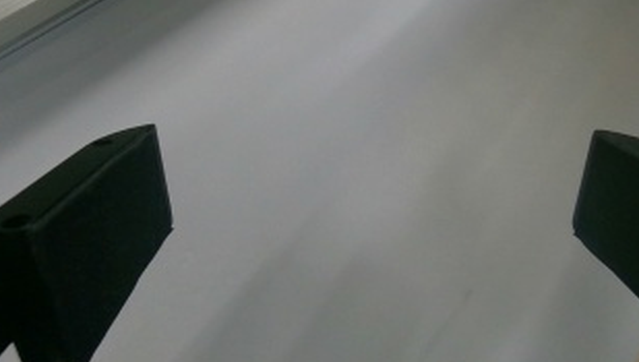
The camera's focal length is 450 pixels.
Can you see whether the point at (280, 100) or the point at (180, 255) is farther from the camera? The point at (280, 100).
Can you see whether the point at (98, 232) or the point at (149, 87) is farther from the camera? The point at (149, 87).
Can you see whether the point at (305, 75) or the point at (5, 214) is farther from the camera? The point at (305, 75).
Estimate the true distance between the point at (305, 75) and the point at (98, 232). 4.4 in.
Tell me the distance from the camera to the point at (38, 125). 6.5 in.
Between the point at (180, 255) and the point at (38, 125), how far is it? 3.1 in.
